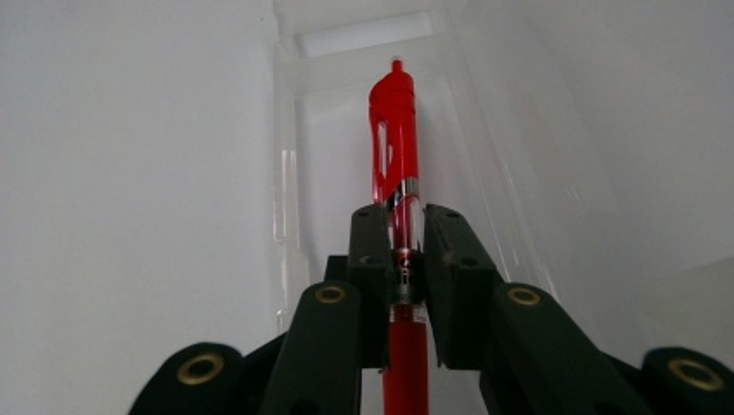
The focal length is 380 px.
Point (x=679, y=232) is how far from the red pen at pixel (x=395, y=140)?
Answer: about 9.8 cm
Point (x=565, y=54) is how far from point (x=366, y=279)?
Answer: about 14.2 cm
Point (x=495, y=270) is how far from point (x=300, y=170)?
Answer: about 9.6 cm
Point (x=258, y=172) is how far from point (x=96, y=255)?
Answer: about 6.9 cm
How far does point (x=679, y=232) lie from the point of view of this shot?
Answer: about 12.0 cm
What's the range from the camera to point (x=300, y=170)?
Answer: about 14.8 cm
